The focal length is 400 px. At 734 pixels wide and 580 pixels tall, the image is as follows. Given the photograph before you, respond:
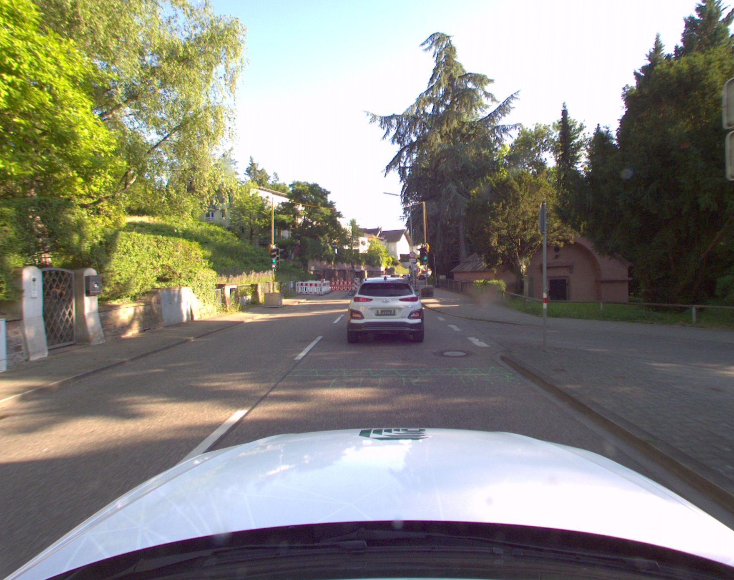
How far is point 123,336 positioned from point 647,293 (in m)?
17.0

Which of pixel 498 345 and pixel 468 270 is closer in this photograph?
pixel 498 345

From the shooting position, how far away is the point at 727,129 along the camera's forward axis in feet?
12.0

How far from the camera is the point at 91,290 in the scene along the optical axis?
10.2 meters

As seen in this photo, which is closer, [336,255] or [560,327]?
[560,327]

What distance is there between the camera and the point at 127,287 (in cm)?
1256

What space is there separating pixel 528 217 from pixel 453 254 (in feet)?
73.1

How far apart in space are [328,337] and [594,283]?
2160 cm

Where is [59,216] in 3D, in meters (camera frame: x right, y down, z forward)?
(-6.86, -1.64, 9.40)

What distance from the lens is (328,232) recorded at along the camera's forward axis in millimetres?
58426

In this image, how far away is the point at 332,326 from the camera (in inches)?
513

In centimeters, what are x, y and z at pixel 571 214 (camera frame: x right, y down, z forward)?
(769, -277, 1460)

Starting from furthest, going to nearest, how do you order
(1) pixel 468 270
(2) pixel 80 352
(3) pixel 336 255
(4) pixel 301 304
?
1. (3) pixel 336 255
2. (1) pixel 468 270
3. (4) pixel 301 304
4. (2) pixel 80 352

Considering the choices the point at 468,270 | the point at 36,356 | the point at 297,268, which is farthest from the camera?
the point at 297,268

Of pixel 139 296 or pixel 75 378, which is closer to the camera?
pixel 75 378

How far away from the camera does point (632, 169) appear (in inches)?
465

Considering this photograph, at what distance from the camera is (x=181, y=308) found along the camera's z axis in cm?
1507

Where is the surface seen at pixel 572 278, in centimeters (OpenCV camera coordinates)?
(1329, -77, 2533)

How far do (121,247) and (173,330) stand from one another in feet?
9.45

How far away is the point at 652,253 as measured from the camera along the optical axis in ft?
42.0

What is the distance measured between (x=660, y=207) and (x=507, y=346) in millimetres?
8081

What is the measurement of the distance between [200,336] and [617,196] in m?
13.5

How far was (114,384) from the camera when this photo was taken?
683cm
